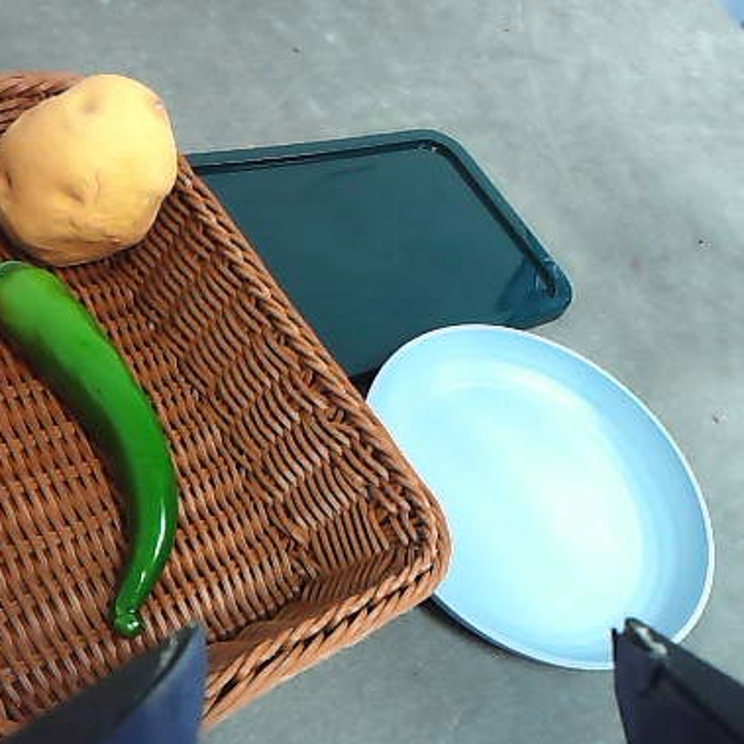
* **side shift to align with the dark-green pepper:** Left by 127 millimetres
* **TCP-closest the tan potato or the dark green tray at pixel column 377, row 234:** The tan potato
* **the brown wicker basket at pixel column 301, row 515 offset left or right of the fingertips:** Left by 48 millimetres
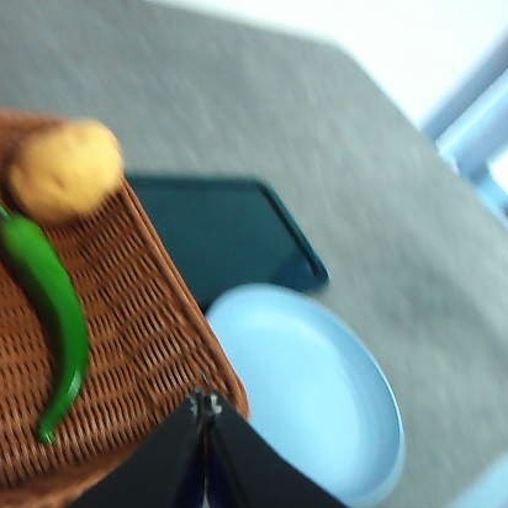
* **side shift to align with the wicker basket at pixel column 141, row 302:** Left by 46 millimetres
* **TCP-closest the pepper or the tan potato:** The pepper
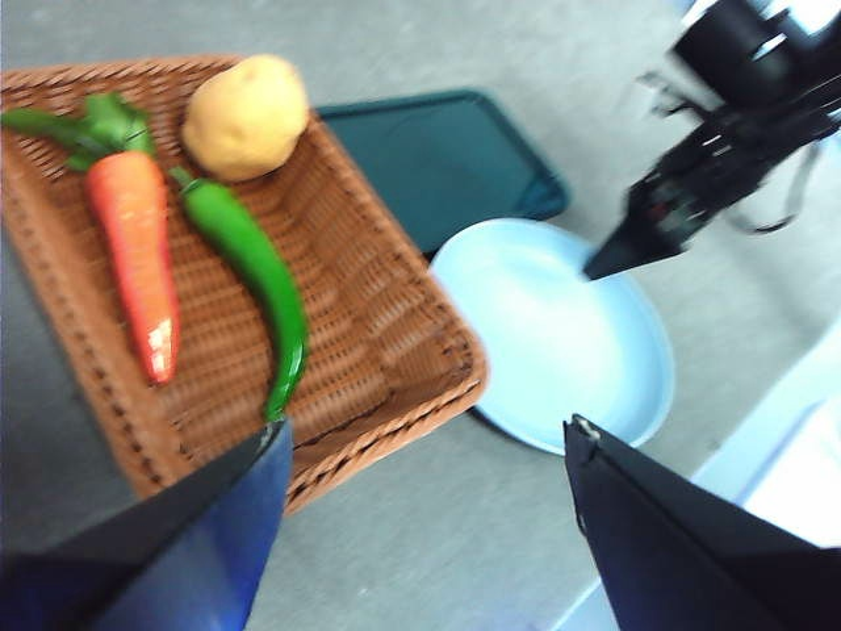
* **side shift to align with the woven wicker basket at pixel column 396, row 330:** Left by 22 millimetres
